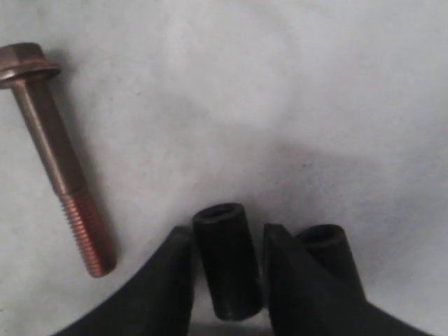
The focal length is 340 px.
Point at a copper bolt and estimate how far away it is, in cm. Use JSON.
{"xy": [25, 69], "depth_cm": 9.8}
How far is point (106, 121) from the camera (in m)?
0.115
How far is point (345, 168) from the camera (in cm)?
12.9
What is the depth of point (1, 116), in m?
0.110
